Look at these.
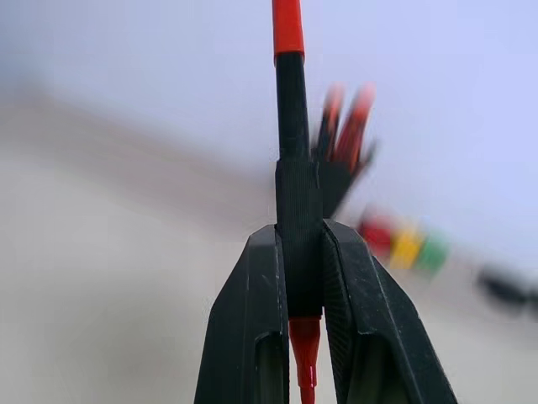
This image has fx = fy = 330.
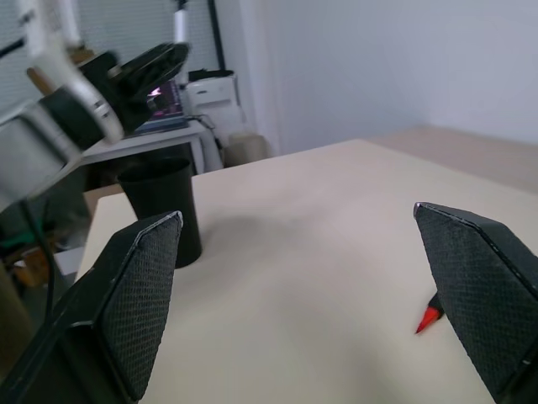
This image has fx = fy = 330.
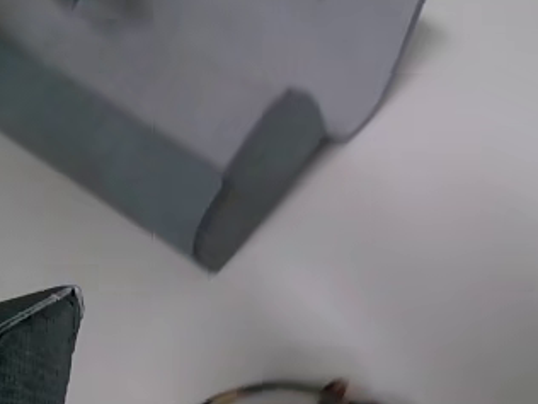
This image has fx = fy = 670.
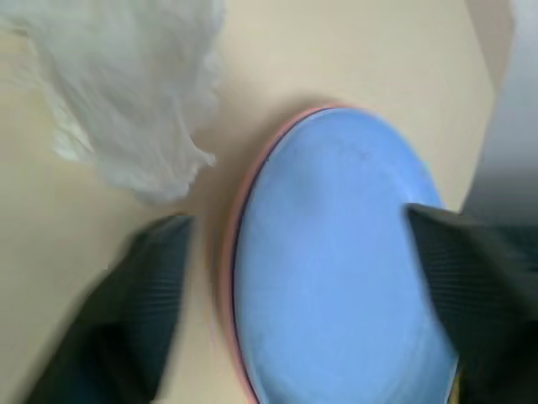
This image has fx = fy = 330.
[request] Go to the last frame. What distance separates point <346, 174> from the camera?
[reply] Estimated at 21.9 cm.
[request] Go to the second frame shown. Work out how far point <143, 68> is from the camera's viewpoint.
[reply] That's 27.9 cm.
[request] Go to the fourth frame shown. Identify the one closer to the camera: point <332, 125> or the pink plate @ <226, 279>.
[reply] Pretty sure it's the pink plate @ <226, 279>.
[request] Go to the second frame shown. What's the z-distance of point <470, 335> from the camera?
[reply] It's 7.5 cm away.
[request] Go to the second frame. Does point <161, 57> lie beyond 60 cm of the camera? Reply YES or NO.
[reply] NO
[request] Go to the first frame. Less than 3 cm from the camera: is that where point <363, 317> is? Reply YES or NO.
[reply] NO
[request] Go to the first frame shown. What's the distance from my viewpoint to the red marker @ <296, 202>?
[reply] Somewhere near 9.3 cm.
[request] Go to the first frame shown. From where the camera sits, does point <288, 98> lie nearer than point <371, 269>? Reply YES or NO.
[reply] NO
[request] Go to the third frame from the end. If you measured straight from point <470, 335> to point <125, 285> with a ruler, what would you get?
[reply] About 7.6 cm.
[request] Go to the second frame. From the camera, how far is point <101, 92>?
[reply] I'd estimate 26.9 cm.
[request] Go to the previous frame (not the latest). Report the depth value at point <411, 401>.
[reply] Roughly 16.5 cm from the viewpoint.
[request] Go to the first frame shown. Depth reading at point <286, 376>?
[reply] I'd say 6.4 cm.
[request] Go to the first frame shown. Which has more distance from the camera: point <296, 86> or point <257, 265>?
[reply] Probably point <296, 86>.
